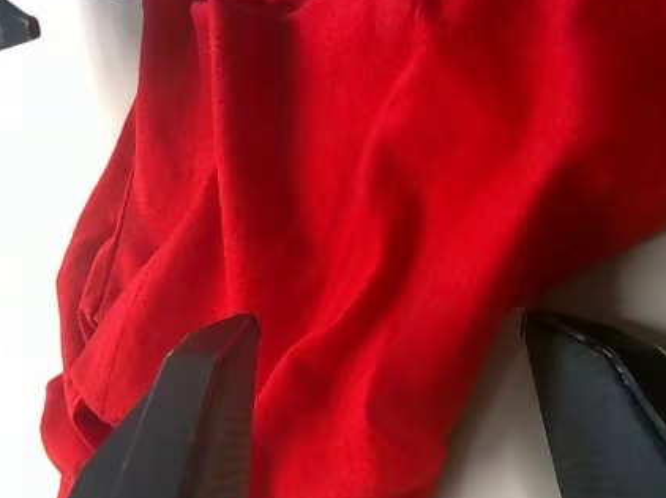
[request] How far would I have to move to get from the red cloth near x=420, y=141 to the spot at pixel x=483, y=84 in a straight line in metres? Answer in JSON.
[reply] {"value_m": 0.015}
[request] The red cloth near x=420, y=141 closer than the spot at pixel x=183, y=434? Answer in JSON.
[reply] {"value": false}
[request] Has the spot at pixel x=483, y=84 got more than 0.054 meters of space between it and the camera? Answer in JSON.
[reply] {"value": true}
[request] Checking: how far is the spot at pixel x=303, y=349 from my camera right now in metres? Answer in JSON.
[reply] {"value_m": 0.104}
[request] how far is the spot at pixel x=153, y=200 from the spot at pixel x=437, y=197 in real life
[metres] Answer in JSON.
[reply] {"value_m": 0.086}
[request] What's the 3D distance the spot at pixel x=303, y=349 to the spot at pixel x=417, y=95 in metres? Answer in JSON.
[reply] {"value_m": 0.045}
